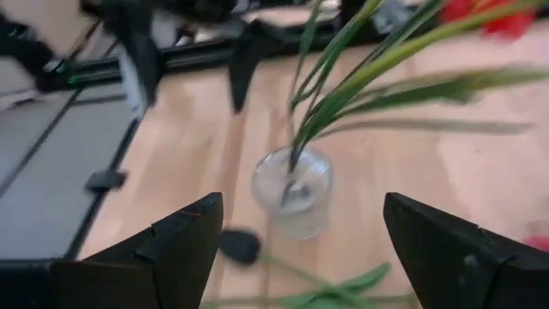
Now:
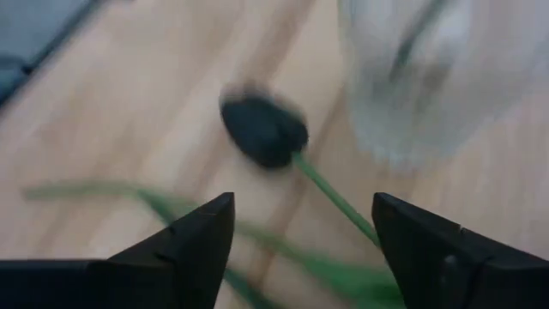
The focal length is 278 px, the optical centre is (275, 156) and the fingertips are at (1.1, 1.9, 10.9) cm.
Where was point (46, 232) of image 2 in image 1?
out of view
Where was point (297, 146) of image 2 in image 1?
[258, 248]
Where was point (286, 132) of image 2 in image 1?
[251, 244]
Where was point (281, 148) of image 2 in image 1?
[250, 252]
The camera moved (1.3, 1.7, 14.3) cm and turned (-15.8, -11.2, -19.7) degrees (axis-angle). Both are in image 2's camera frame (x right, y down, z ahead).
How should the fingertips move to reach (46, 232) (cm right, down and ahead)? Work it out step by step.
In image 1: out of view, so can't triangulate
Depth ≈ 16.0 cm
Right of the camera ≈ -13.4 cm
Down from the camera ≈ 4.4 cm
From the fingertips = (right, down, depth) − fingertips = (-13.4, 4.4, 16.0) − (1.1, 1.9, 10.9) = (-14.5, 2.5, 5.1) cm
Between the fingers? no
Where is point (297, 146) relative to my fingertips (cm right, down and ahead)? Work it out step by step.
In image 1: (258, 248)
Lens distortion: small
Corrected for the turn = (258, 248) rotated by (15.8, 11.2, 19.7) degrees = (295, 168)
Disparity in y = 168 − 146 = 22 px
Pixels from centre = 168 − 156 = 12 px
Depth = (focal length × move down − pixels from centre × move ahead) ÷ disparity = (278 × 1.7 − 12 × 14.3) ÷ 22 = (472.6 − 171.6) ÷ 22 = 301 ÷ 22 = 13.7 cm
Right of the camera = (x − centre x) × depth ÷ focal length = (297 − 275) × 13.7 ÷ 278 = 1.1 cm
Down from the camera = (y − centre y) × depth ÷ focal length = (146 − 156) × 13.7 ÷ 278 = -0.5 cm
From the fingertips = (right, down, depth) − fingertips = (1.1, -0.5, 13.7) − (1.1, 1.9, 10.9) = (0.0, -2.4, 2.8) cm
Between the fingers? no
